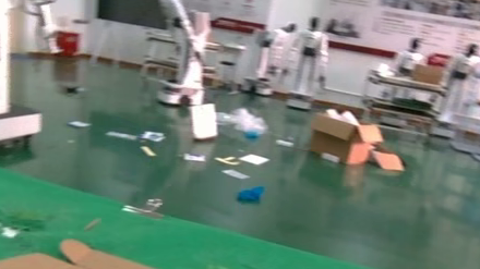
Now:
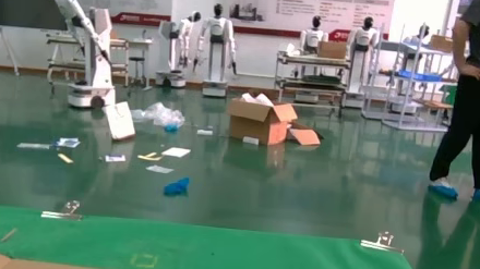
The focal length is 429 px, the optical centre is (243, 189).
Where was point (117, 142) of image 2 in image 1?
[198, 141]
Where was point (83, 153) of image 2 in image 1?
[165, 148]
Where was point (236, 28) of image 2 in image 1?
[329, 43]
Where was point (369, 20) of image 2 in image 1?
[472, 46]
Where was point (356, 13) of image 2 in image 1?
[459, 38]
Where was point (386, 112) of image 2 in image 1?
[479, 146]
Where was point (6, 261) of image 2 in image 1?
[86, 251]
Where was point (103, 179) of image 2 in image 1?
[179, 175]
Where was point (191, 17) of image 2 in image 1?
[286, 28]
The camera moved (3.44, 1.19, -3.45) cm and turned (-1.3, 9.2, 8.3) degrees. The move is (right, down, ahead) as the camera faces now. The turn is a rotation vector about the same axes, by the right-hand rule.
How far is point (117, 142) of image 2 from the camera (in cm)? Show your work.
In image 1: (198, 141)
Lens distortion: small
With the camera's turn undone = (198, 141) rotated by (1.3, -9.2, -8.3) degrees = (119, 142)
Disparity in x = 119 - 117 = 2 px, too small to triangulate
Depth by eye ≈ 403.0 cm
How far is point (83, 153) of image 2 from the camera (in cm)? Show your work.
In image 1: (165, 148)
Lens distortion: small
With the camera's turn undone = (165, 148) rotated by (1.3, -9.2, -8.3) degrees = (85, 154)
Disparity in x = 85 - 83 = 2 px, too small to triangulate
Depth by eye ≈ 364.3 cm
